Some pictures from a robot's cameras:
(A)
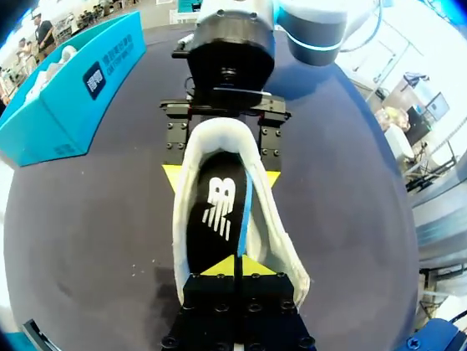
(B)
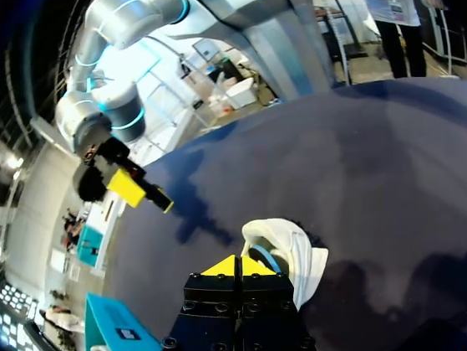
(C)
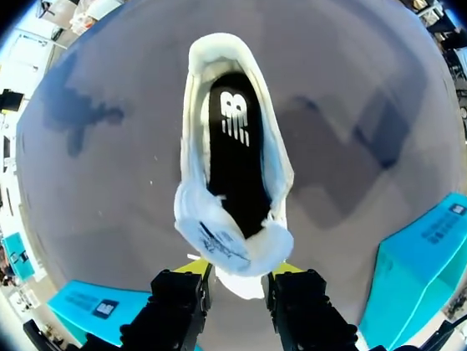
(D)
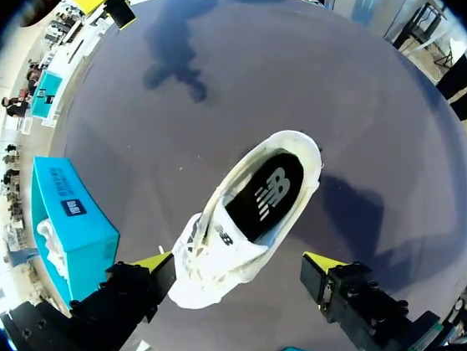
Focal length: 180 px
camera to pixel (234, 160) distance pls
246 mm.
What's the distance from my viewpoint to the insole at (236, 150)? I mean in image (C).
184 mm.
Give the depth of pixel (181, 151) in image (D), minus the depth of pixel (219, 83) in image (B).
-1995 mm.
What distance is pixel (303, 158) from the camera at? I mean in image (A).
251 mm.
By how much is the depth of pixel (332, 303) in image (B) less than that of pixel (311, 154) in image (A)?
104 mm.
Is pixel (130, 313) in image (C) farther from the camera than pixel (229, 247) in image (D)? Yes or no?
Yes.
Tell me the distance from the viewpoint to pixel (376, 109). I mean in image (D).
195 mm.
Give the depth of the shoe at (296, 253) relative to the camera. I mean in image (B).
144 mm.
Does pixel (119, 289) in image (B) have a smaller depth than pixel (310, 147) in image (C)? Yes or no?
No.
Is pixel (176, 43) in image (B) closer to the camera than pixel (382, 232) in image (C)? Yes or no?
No.
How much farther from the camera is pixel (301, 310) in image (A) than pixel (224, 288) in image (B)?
85 mm.
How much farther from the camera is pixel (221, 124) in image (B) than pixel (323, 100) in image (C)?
2086 mm.
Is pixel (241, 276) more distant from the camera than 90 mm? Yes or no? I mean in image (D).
Yes.
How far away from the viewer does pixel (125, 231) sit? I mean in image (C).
245 mm.
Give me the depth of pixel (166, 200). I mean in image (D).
272 mm.
